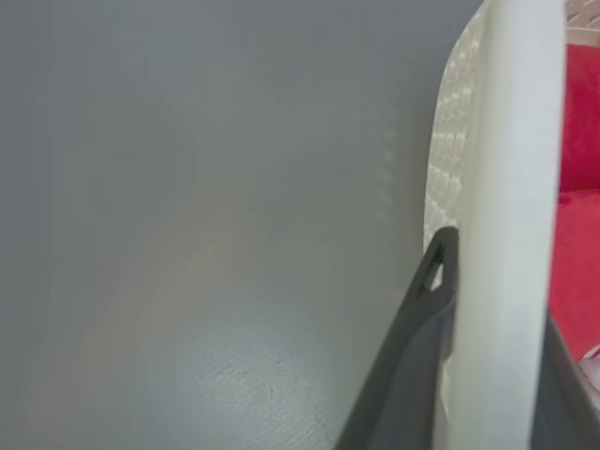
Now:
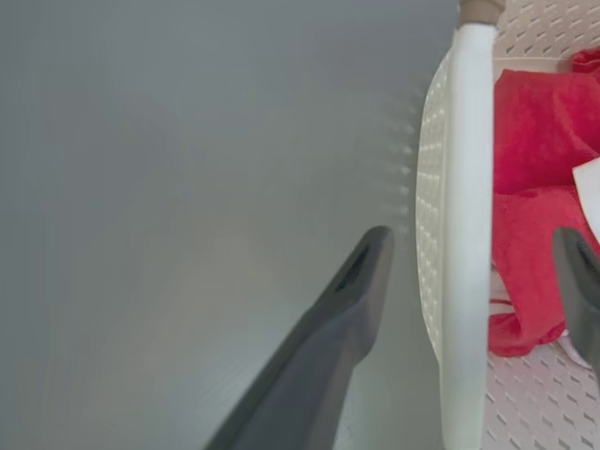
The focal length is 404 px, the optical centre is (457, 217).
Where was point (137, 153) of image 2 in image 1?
[80, 123]
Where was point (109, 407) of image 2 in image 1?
[53, 422]
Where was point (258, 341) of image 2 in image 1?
[229, 352]
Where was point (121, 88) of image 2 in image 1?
[60, 40]
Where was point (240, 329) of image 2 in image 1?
[208, 338]
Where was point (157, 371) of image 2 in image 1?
[108, 384]
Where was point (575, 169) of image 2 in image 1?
out of view
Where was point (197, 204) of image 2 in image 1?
[155, 188]
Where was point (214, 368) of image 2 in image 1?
[176, 381]
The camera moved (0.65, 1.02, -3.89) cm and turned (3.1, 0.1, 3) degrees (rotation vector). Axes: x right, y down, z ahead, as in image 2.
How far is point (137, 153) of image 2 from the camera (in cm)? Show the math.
In image 1: (80, 123)
Lens distortion: too large to triangulate
Depth ~ 19.0 cm
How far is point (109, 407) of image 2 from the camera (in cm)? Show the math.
In image 1: (53, 422)
Lens distortion: too large to triangulate
Depth ~ 20.0 cm
